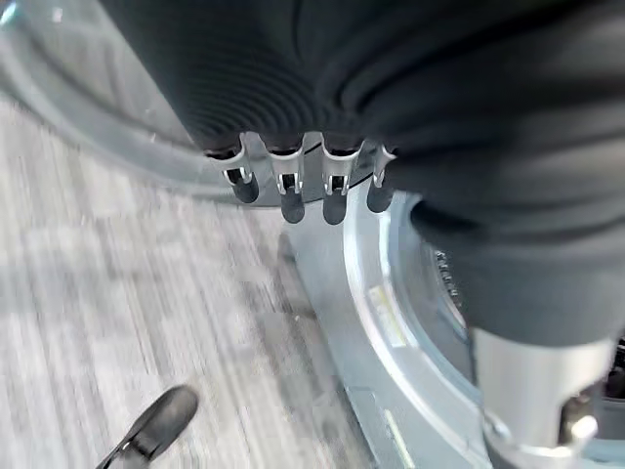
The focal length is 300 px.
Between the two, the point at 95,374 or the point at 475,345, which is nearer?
the point at 475,345

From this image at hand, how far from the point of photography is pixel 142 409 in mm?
483

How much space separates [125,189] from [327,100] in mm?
635

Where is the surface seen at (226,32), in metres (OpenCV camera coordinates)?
(-0.017, -0.040, 0.056)

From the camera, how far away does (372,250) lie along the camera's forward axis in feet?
1.320

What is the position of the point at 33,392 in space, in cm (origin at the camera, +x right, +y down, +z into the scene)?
(-41.8, 20.5, 44.4)

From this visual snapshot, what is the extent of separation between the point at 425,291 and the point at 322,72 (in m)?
0.333

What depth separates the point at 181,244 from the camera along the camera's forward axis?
58.4 cm

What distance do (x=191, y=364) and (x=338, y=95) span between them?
559 mm

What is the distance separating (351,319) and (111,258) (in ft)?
1.399

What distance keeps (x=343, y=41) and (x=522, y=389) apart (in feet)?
0.265

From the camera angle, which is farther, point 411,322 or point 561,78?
point 411,322

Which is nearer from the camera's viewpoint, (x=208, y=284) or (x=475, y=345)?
(x=475, y=345)

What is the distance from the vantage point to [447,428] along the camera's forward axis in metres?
0.356

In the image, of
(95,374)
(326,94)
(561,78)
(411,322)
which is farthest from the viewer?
(95,374)

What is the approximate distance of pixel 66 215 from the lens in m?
0.531

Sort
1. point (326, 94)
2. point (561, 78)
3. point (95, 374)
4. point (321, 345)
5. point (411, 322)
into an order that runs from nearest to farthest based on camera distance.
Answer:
point (561, 78), point (326, 94), point (411, 322), point (95, 374), point (321, 345)

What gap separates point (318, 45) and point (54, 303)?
61.2 cm

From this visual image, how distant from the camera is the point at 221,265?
0.598 meters

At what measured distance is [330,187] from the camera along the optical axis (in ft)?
0.544

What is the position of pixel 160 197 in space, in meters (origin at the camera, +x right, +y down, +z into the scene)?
(-0.310, -0.106, 0.599)

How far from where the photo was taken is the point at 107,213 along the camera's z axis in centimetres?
55.6

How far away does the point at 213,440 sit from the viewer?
1.655ft
